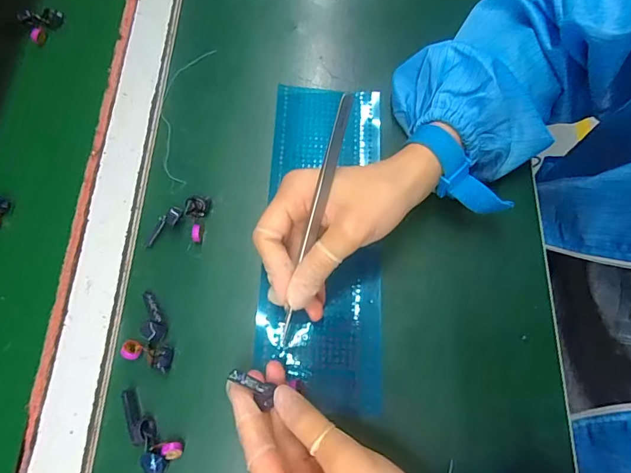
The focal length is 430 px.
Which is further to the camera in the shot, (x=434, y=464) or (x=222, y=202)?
(x=222, y=202)

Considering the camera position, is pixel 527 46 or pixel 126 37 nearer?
pixel 527 46

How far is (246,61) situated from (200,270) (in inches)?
7.11

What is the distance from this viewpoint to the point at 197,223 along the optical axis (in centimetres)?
31.5

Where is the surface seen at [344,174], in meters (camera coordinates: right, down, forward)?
(0.017, -0.038, 0.261)

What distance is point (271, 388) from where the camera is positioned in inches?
10.15

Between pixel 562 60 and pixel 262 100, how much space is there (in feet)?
0.734

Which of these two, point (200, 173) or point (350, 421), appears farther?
point (200, 173)

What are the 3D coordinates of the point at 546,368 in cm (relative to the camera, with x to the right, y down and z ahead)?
(15.3, 8.6, 29.2)

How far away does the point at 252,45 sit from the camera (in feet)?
1.200

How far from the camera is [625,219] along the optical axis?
0.281 meters

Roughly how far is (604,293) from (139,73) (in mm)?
401

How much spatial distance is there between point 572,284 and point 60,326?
0.426 metres

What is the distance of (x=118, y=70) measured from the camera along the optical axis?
0.361 metres

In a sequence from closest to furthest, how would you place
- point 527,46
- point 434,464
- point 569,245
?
1. point 434,464
2. point 527,46
3. point 569,245

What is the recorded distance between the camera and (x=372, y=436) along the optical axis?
0.913 feet

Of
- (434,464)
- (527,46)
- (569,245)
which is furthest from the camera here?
(569,245)

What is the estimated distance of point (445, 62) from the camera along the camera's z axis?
28.8 centimetres

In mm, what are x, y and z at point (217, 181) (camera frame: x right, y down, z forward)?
(-75, -43, 329)

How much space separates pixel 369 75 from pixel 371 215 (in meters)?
0.163

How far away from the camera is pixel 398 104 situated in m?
0.333

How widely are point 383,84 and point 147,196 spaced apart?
0.208 meters

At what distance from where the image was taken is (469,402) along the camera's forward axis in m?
0.290
